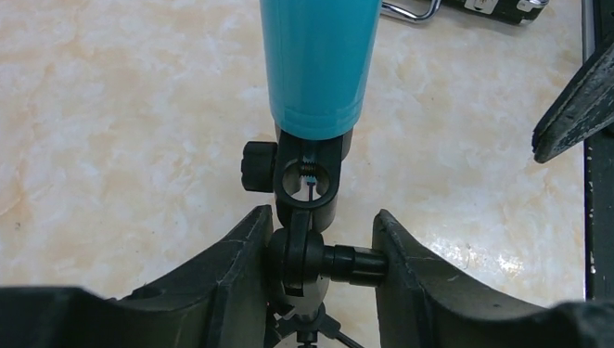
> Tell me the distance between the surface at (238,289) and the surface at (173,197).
255 mm
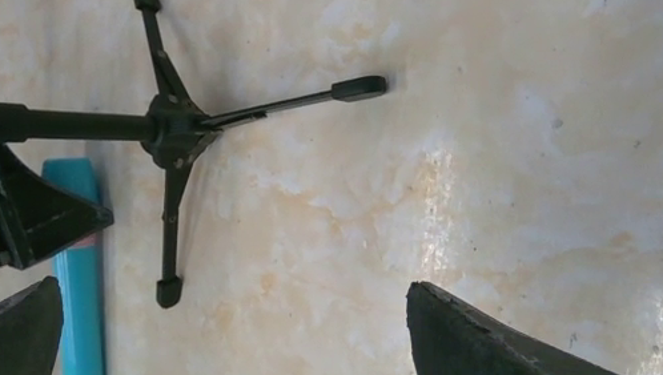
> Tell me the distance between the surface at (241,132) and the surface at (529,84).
162 mm
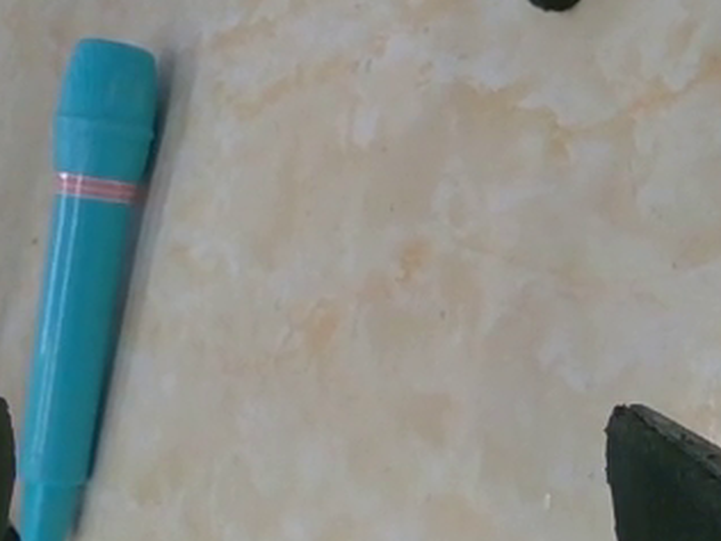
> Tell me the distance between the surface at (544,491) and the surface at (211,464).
165 mm
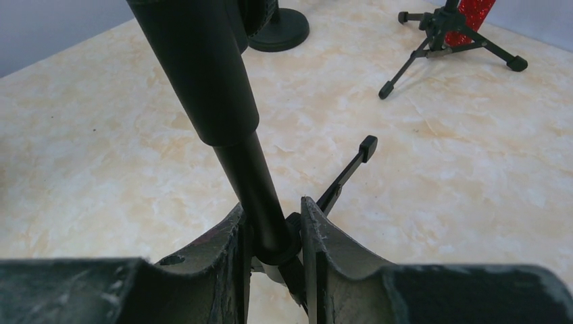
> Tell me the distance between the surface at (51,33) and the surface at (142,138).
362 mm
